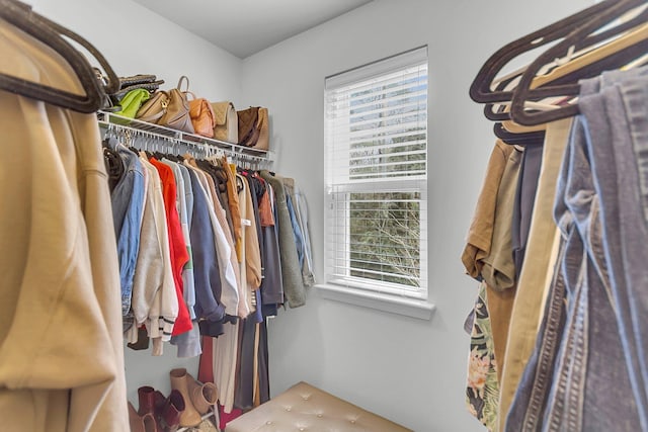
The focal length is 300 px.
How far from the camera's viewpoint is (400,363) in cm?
153

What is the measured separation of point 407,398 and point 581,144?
153 centimetres

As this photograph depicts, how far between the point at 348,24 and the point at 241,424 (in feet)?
7.24

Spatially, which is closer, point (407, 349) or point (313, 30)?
point (407, 349)

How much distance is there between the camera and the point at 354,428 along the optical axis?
4.49 ft

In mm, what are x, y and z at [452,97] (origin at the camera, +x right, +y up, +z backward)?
(606, 560, -1397)

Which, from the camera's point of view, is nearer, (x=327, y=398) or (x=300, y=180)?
(x=327, y=398)

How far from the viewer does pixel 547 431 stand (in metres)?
0.36

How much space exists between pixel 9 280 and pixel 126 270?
2.15 feet

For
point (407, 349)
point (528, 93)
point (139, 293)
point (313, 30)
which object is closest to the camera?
point (528, 93)

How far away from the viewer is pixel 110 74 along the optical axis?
0.51 meters

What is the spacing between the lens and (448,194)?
1418 millimetres

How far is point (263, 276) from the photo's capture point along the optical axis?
5.31ft

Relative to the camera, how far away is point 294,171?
199cm

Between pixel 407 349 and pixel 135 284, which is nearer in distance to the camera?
pixel 135 284

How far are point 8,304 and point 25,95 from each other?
30cm

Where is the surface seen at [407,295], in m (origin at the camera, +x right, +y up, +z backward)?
(0.44, -0.42, -1.55)

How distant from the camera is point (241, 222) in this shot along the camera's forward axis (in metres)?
1.52

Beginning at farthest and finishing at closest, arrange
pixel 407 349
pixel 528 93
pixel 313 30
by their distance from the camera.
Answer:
pixel 313 30
pixel 407 349
pixel 528 93

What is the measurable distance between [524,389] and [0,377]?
667 mm

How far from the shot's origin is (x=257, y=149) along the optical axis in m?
1.99

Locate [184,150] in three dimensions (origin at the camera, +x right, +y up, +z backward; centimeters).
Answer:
(-88, 42, -187)

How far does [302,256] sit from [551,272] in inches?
59.1
